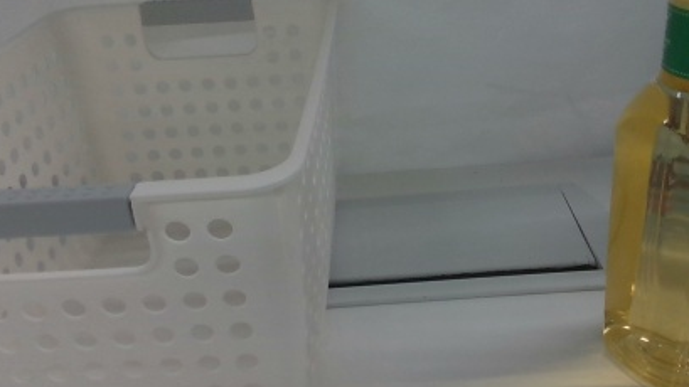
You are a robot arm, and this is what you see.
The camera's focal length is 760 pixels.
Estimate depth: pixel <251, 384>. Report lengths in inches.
~11.7 in
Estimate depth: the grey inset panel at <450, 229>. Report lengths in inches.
~18.4 in
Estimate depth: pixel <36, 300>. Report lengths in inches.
~10.7 in
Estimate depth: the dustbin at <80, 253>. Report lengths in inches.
~17.7 in
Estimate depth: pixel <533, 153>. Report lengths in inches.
~21.3 in
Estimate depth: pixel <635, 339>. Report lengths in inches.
~13.3 in
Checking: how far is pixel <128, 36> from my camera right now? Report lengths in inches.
~18.4 in
